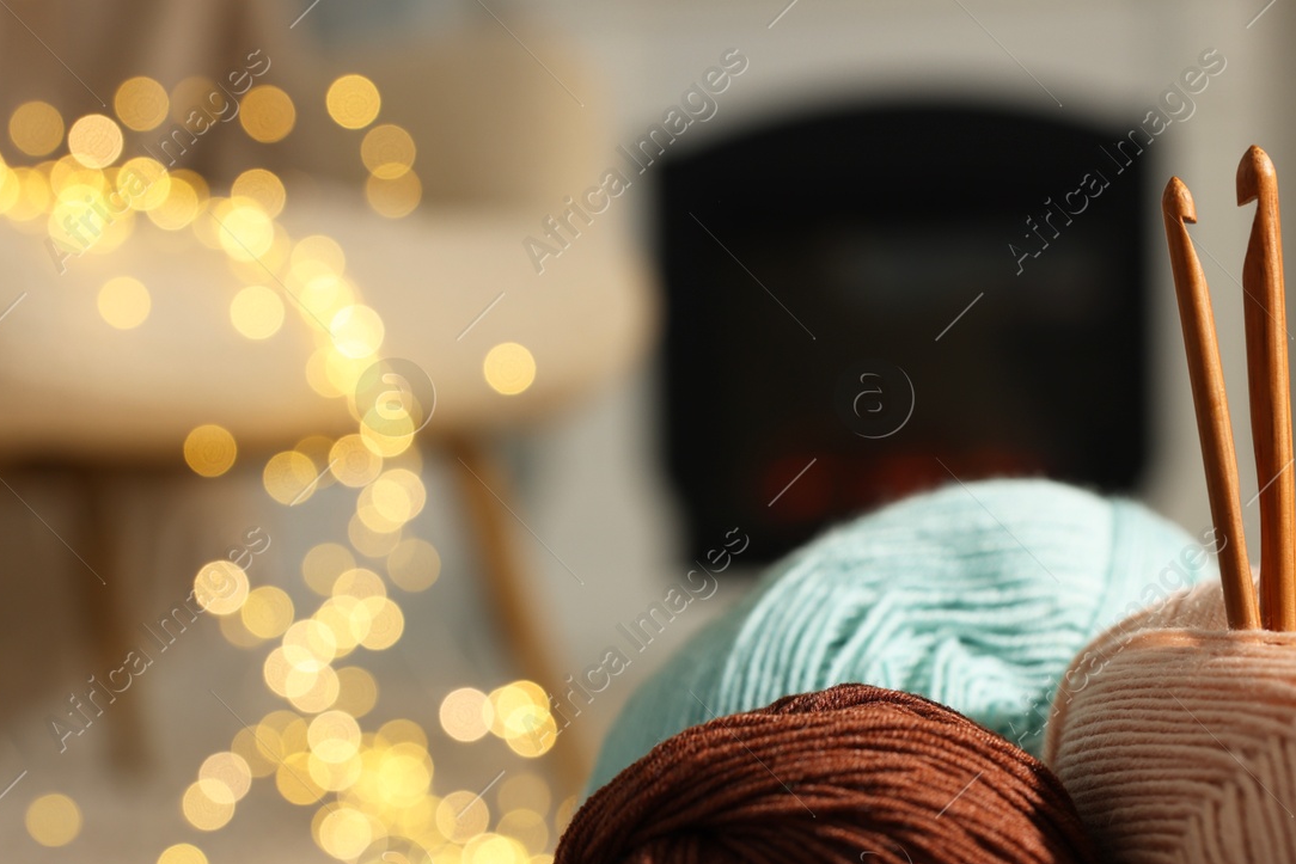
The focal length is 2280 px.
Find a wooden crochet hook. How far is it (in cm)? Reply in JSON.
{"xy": [1271, 398], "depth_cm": 37.2}
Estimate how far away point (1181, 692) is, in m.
0.365
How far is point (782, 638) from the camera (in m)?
0.442
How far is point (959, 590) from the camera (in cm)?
45.7
